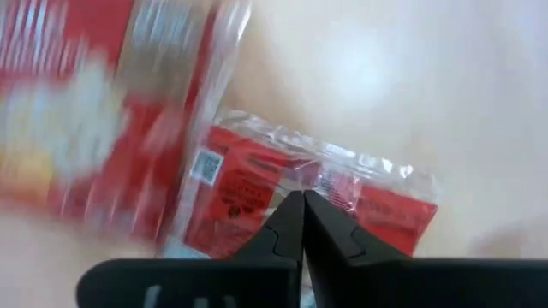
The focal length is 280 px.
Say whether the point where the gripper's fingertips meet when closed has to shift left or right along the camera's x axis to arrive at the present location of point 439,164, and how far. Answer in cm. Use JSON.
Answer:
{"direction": "right", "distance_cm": 6.0}

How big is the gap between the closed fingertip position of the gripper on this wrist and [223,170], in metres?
0.03

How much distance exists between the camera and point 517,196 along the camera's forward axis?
4.43 inches

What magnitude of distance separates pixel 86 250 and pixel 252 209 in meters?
0.09

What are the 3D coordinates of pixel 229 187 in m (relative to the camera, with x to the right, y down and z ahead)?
(-0.019, 0.013, 0.114)

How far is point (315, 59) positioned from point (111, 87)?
0.286 feet

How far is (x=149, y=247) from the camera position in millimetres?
120

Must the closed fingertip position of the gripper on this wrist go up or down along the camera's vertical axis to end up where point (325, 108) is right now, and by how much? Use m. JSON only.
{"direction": "up", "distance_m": 0.039}

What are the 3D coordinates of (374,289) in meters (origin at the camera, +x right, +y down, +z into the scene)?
(0.016, 0.022, 0.045)

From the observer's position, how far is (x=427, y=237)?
11.7 centimetres

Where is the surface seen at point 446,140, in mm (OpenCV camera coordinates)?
(73, -6, 117)

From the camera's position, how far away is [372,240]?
0.216ft

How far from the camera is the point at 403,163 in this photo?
0.12m

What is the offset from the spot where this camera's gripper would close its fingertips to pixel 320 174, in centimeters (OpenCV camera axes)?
(0.8, -1.1, 0.4)

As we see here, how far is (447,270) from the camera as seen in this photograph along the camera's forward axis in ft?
0.11

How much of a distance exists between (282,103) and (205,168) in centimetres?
4.3

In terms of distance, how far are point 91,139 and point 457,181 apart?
156mm

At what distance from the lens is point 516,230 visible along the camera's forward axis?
0.371 ft

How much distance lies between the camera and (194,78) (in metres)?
0.11

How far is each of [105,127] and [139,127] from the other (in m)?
0.01

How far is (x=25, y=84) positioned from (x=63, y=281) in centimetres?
9.4

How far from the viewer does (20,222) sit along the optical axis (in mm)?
133
